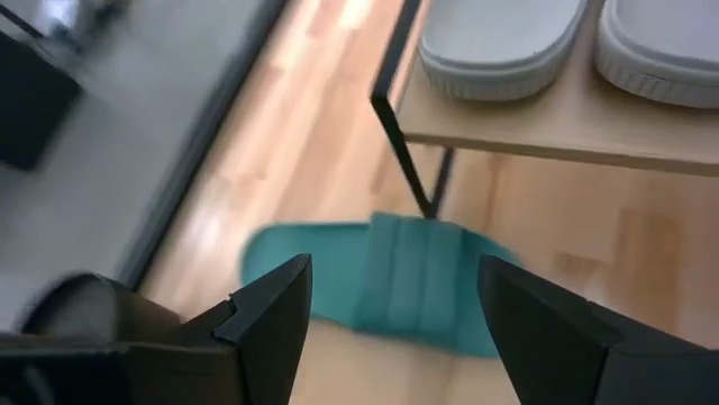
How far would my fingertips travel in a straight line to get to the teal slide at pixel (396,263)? About 17.7 centimetres
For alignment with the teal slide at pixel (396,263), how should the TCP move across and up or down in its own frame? Right: 1.5 centimetres, down: 8.4 centimetres
